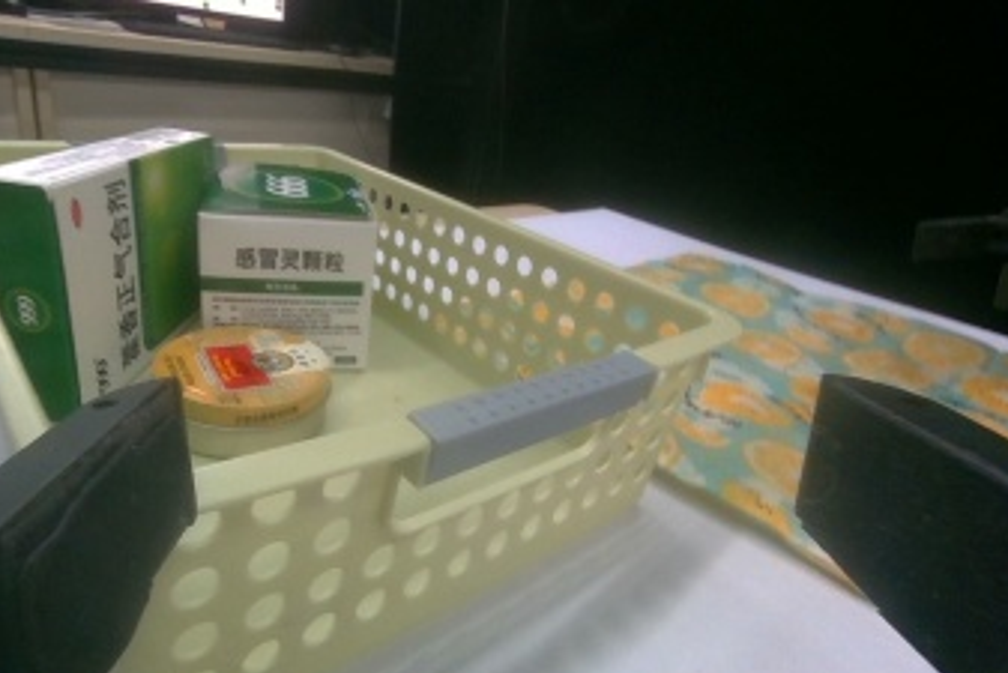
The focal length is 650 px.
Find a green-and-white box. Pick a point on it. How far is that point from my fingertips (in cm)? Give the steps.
Where the fingertips would meet: at (486, 402), depth ≈ 11.4 cm
Green-and-white box: at (288, 228), depth ≈ 27.8 cm
Forward = object depth - fingertip depth = 27.8 - 11.4 = 16.4 cm
Right of the fingertips ≈ -7.1 cm
Down from the fingertips ≈ -6.3 cm
Total distance = √(forward² + right² + down²) = √(16.4² + (-7.1)² + (-6.3)²) = 18.9 cm
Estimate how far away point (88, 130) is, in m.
1.384
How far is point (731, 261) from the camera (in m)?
0.608
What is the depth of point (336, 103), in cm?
173.4
